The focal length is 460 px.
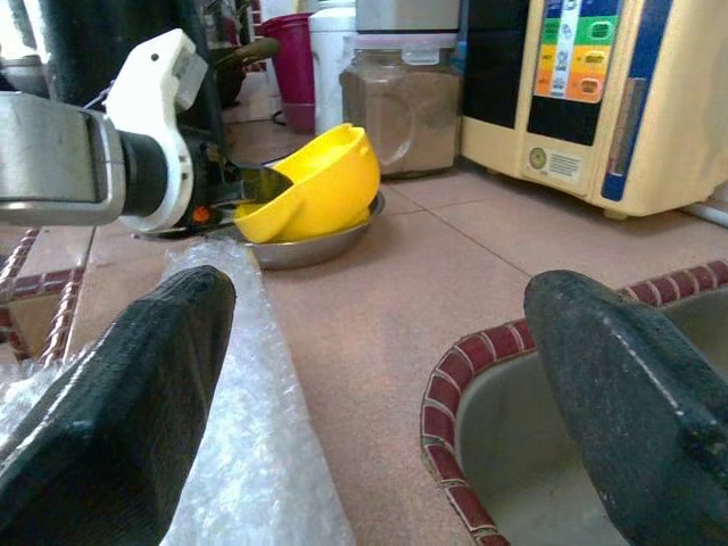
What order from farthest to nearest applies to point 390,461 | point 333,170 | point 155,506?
1. point 333,170
2. point 390,461
3. point 155,506

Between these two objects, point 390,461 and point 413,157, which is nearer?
point 390,461

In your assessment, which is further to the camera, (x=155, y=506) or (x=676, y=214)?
(x=676, y=214)

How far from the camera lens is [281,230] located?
29.9 cm

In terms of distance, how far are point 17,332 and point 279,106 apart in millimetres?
632

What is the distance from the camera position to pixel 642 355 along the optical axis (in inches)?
2.50

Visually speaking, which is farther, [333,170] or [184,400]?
[333,170]

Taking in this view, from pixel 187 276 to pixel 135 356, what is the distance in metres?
0.029

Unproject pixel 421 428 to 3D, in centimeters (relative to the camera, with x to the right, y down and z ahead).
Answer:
(2.6, 7.1, 19.6)

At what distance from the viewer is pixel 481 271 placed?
1.042 ft

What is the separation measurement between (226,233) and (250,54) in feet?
1.214

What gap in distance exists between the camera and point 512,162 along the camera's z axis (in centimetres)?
43.3

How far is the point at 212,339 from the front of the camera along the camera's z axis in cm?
8.5

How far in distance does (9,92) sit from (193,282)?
0.172 meters

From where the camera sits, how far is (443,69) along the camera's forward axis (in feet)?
1.484

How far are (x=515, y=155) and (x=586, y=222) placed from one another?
9.2cm

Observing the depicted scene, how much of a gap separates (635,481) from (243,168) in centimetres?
26.9

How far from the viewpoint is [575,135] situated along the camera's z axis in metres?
0.363

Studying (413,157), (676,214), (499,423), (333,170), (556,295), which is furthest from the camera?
(413,157)

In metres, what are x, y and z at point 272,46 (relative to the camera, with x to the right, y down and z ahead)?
(-0.114, -0.283, 0.587)

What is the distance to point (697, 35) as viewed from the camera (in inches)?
11.36

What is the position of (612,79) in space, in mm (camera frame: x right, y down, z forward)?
(183, -135, 326)

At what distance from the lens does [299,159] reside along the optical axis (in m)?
0.391
